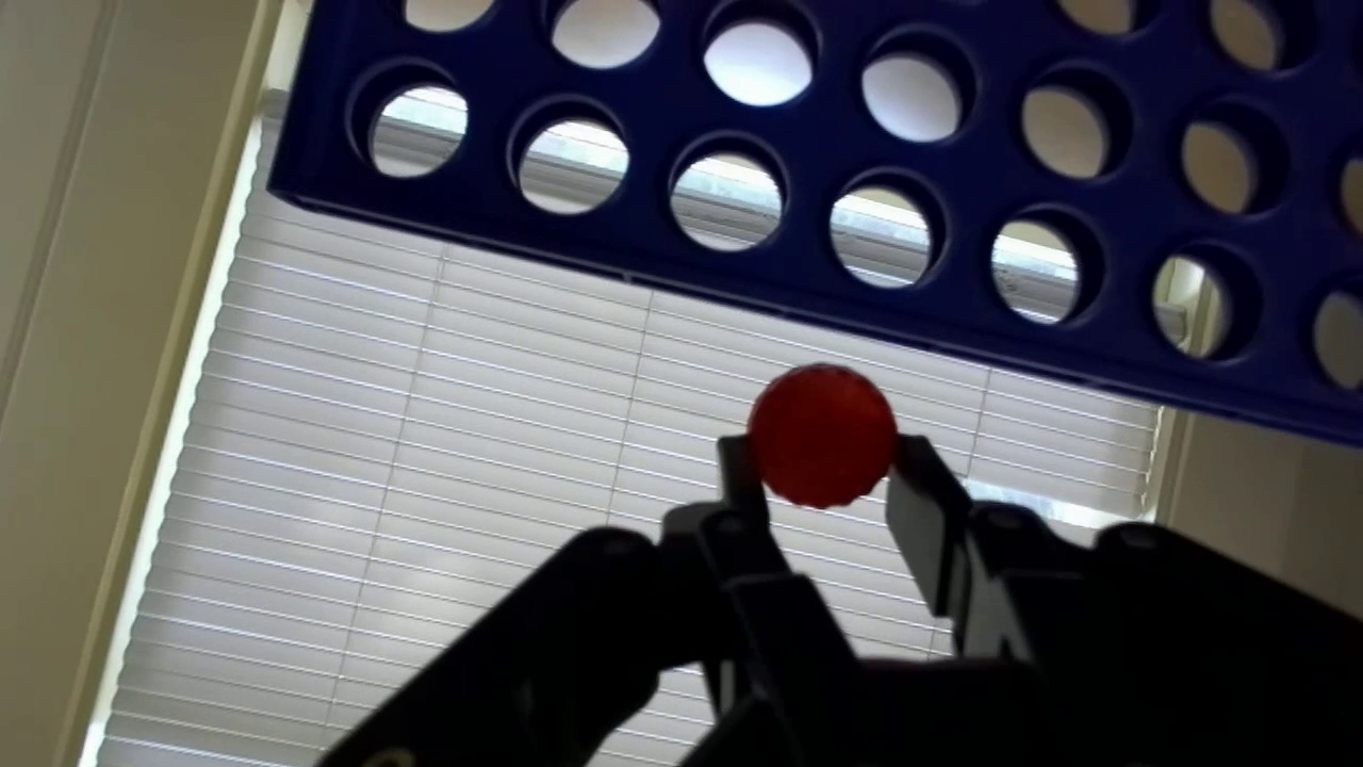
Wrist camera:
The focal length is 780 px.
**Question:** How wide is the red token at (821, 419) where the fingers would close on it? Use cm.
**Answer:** Just about 3.0 centimeters.

